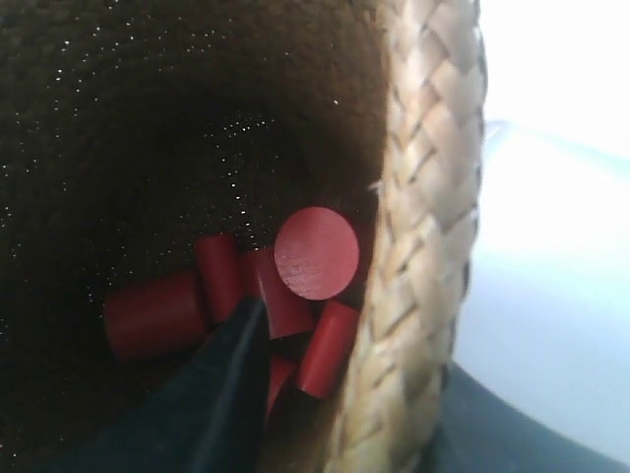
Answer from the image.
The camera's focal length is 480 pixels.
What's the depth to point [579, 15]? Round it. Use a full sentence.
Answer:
The camera sees point [579, 15] at a depth of 44 centimetres.
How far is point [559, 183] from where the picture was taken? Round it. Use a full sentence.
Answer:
The camera sees point [559, 183] at a depth of 36 centimetres.
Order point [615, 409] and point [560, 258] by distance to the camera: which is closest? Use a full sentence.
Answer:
In the depth comparison of point [615, 409] and point [560, 258], the closer one is point [615, 409].
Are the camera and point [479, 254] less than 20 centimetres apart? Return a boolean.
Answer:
false
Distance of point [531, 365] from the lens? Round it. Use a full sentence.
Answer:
Judging by eye, point [531, 365] is 31 centimetres from the camera.
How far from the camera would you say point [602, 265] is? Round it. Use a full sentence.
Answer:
The depth of point [602, 265] is 33 centimetres.
